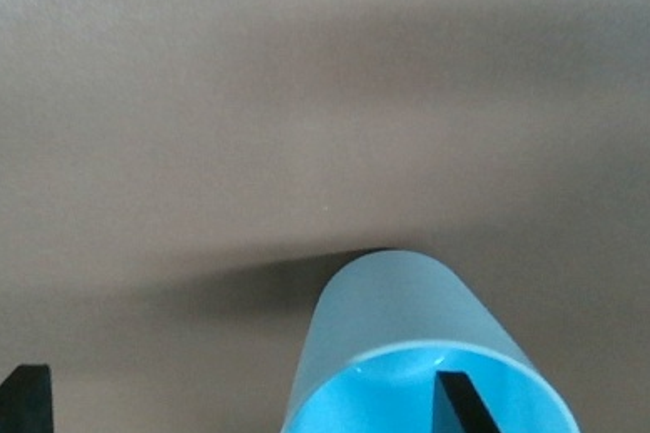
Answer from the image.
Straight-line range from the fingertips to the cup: 0.05 metres.
